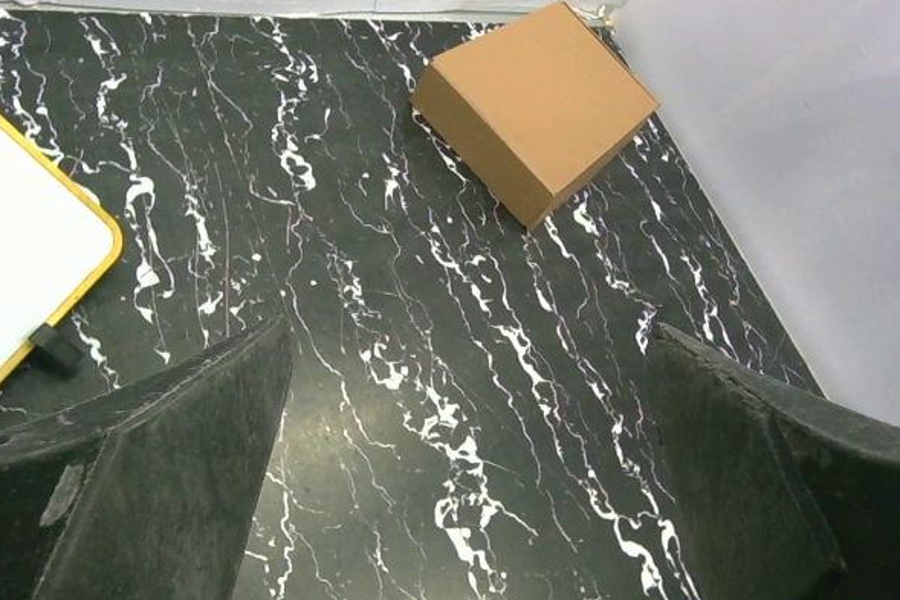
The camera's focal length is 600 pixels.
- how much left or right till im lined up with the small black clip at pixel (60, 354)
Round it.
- left: 25 centimetres
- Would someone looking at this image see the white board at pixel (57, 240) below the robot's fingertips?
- no
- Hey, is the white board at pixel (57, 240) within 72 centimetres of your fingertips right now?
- yes
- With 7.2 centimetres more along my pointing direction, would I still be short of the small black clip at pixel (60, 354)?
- yes
